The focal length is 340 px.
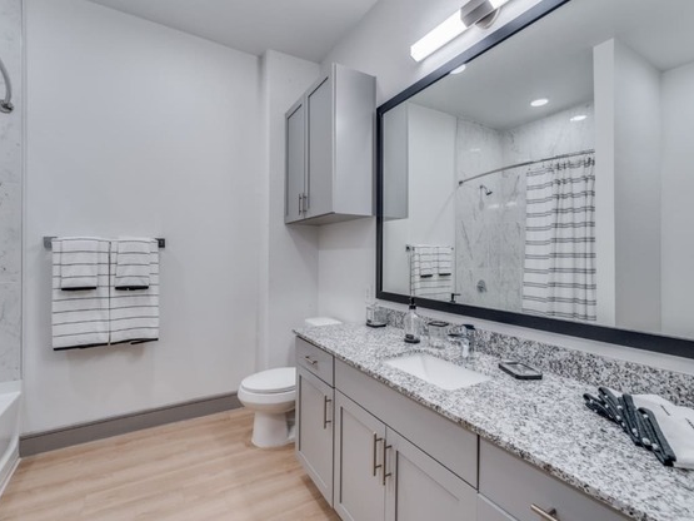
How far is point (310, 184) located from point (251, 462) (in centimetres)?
177

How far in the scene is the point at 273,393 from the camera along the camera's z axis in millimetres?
2098

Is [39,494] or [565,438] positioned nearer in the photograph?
[565,438]

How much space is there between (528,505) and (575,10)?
58.5 inches

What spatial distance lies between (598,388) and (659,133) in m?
0.76

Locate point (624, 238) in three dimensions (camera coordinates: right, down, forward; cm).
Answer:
(85, -7, 102)

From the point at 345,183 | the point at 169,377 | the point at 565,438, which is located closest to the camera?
the point at 565,438

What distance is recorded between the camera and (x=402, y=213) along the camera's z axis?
1.96 meters

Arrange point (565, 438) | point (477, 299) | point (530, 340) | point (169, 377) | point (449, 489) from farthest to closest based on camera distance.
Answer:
point (169, 377), point (477, 299), point (530, 340), point (449, 489), point (565, 438)

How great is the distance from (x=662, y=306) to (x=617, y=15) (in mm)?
892

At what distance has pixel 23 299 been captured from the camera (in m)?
2.08

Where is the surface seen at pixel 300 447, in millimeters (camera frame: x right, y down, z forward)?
(-249, 1017, 1846)

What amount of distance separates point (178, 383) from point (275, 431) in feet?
2.83

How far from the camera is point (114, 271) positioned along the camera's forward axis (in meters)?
2.23

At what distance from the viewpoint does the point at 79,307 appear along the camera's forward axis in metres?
2.13

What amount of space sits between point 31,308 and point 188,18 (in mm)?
2159

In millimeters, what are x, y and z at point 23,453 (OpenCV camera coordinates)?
(-1958, 1170, 2085)

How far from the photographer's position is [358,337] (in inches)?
68.7

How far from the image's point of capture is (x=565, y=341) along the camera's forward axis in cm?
117

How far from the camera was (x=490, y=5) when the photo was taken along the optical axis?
1386mm

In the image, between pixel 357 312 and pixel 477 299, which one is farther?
pixel 357 312

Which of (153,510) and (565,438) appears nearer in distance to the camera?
(565,438)

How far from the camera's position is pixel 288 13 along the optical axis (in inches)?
90.1
